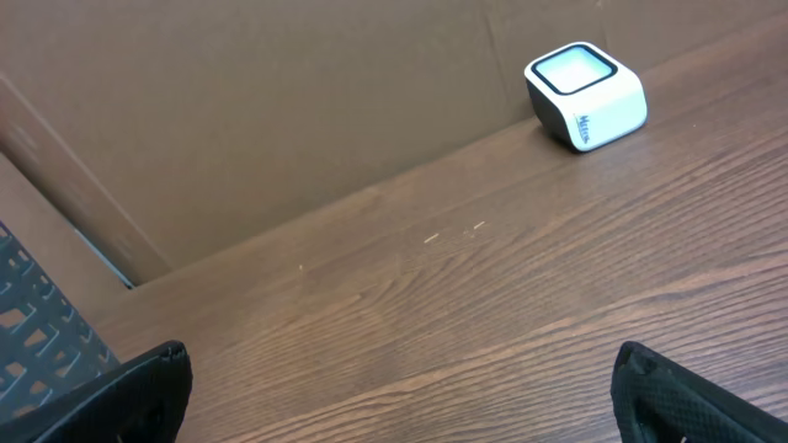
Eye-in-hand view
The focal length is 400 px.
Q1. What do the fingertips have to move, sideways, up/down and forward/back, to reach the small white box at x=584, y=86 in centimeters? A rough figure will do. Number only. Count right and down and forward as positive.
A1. (21, -1, 39)

